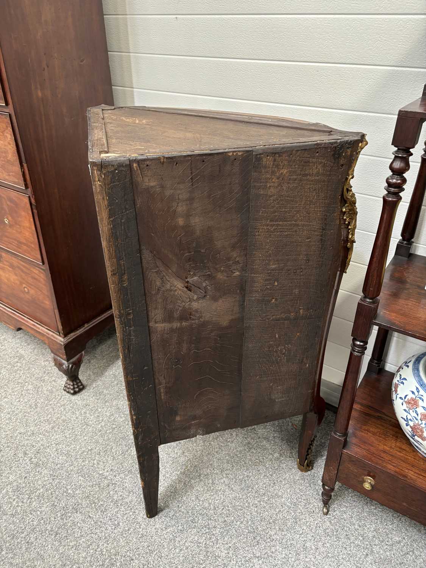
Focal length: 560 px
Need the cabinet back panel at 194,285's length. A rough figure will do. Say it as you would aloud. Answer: Sixty-three centimetres
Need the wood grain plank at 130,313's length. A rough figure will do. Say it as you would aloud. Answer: Seventy-nine centimetres
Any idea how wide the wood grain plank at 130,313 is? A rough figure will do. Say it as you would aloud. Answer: Six centimetres
